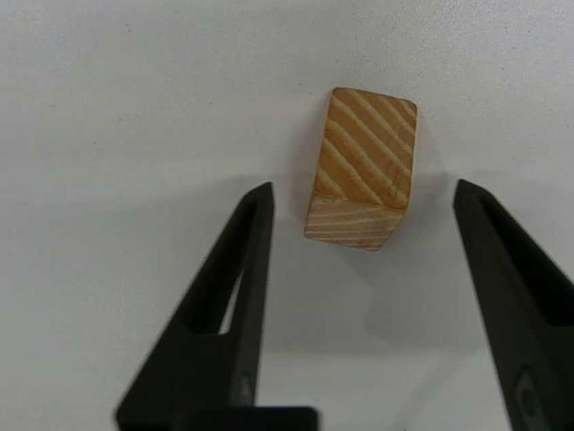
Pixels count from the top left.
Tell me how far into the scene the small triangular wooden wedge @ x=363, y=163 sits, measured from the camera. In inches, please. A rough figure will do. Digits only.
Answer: 5
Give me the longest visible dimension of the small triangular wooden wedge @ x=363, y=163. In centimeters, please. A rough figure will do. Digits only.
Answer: 5
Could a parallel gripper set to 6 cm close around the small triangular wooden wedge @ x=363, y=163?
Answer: yes
